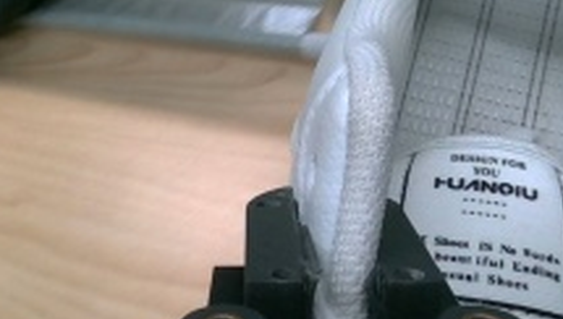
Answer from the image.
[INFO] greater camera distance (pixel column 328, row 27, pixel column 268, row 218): pixel column 328, row 27
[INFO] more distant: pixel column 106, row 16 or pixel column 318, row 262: pixel column 106, row 16
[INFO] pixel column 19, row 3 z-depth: 12.6 inches
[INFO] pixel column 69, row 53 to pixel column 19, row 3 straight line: 1.5 inches
